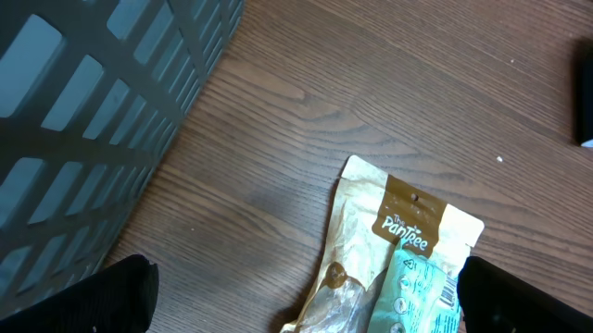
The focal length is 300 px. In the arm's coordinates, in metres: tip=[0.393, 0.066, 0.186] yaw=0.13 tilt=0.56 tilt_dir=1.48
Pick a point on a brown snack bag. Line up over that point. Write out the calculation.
Brown snack bag: at (385, 213)
Going straight down, the gripper lands at: (269, 220)
Gap right in the image ~ 0.107 m
Gap up in the image ~ 0.007 m
Image right, in the arm's axes = (cos(yaw), sin(yaw)) = (cos(0.13), sin(0.13)) = (0.992, 0.130)
Image up, in the arm's axes = (-sin(yaw), cos(yaw)) = (-0.130, 0.992)
Move = gap right * image right + gap up * image up = 0.107 * (0.992, 0.130) + 0.007 * (-0.130, 0.992) = (0.105, 0.021) m
Goal = tip + move = (0.393, 0.066) + (0.105, 0.021) = (0.498, 0.087) m
Length of the move = sqrt(0.105**2 + 0.021**2) = 0.107 m
Lined up to begin with (within 0.02 m)? 0.107 >= 0.02, so no
